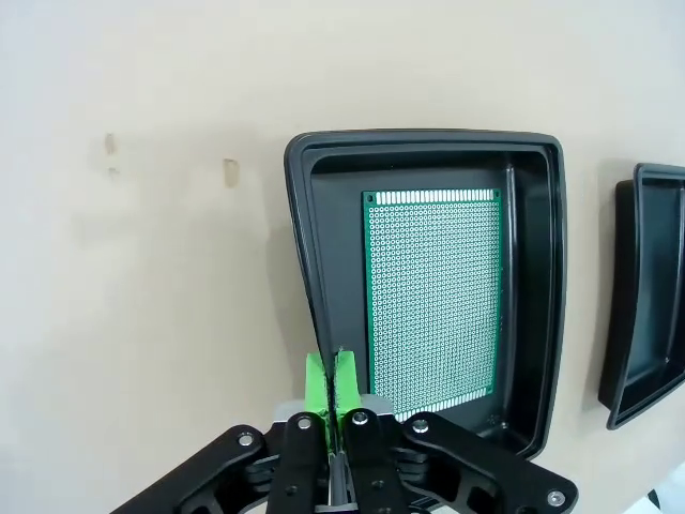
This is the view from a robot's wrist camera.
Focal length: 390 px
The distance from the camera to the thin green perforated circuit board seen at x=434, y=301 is 175 millimetres.
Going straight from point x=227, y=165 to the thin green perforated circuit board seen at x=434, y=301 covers 111 millimetres.
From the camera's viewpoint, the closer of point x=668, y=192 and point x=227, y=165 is point x=227, y=165.
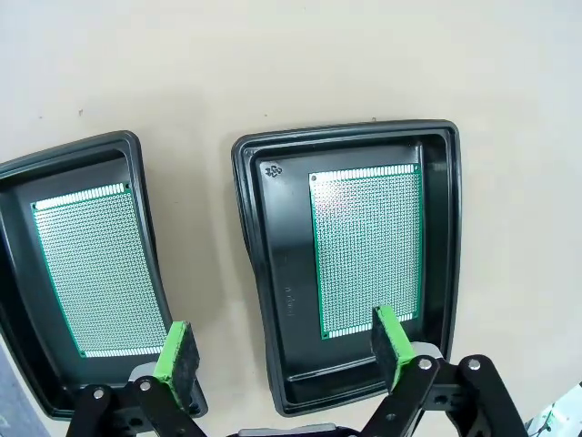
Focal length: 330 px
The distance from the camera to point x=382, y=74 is 198 millimetres.
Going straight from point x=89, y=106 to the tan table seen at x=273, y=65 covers 117 millimetres.
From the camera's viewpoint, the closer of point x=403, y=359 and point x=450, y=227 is point x=403, y=359.
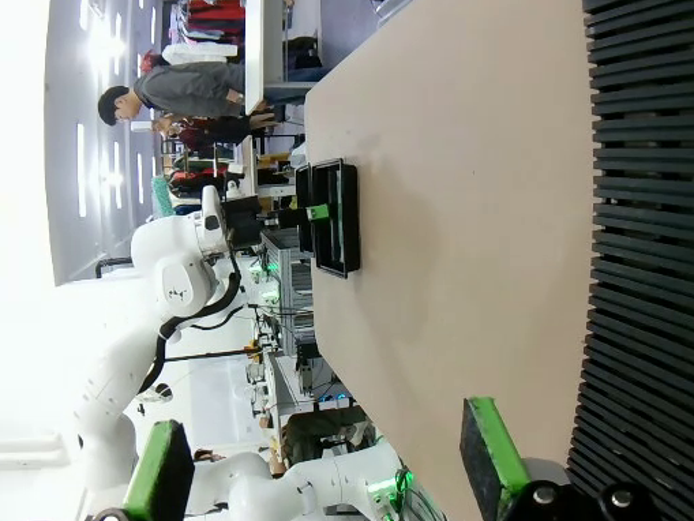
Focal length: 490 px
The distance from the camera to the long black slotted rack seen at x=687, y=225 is 196 millimetres.
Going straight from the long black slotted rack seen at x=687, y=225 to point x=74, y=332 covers 4496 millimetres.
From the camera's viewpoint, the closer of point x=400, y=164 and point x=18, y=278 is point x=400, y=164.
